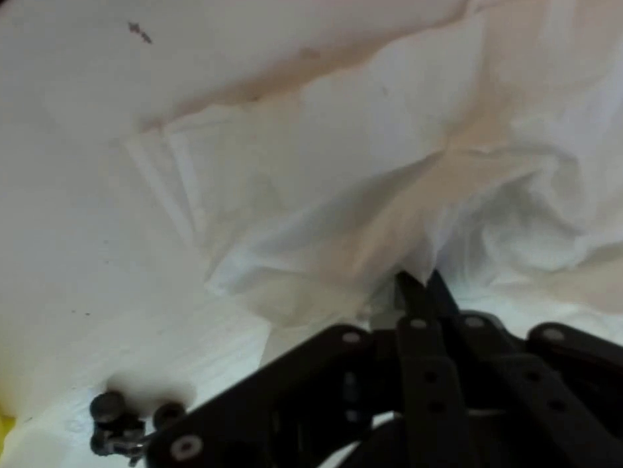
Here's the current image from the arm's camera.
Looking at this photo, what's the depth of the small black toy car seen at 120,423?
8.1 inches
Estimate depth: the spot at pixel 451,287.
6.7 inches
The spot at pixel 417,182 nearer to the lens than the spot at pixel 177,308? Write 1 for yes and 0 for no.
1
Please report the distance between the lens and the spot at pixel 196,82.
5.9 inches
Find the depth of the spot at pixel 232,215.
6.7 inches
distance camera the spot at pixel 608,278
6.6 inches
